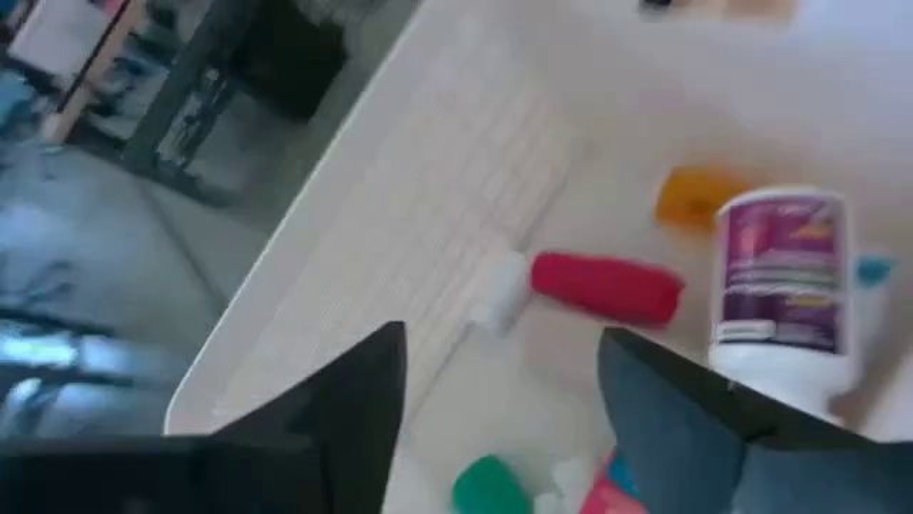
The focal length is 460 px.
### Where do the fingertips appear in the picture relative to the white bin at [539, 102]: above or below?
In the picture, the fingertips are below the white bin at [539, 102].

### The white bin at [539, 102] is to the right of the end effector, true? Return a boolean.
True

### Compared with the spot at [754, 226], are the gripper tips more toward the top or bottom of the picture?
The gripper tips are nearer the bottom of the picture than the spot at [754, 226].

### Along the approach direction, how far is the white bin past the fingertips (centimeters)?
29.3 cm in the pointing direction.

